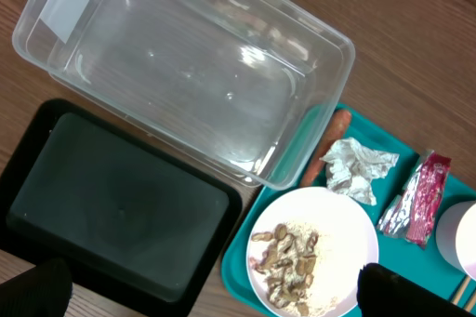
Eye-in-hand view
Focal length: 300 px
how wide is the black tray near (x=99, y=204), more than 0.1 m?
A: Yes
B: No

A

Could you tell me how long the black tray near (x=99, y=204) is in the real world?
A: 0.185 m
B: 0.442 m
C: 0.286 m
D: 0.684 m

C

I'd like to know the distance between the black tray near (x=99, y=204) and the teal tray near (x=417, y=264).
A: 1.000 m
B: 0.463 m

B

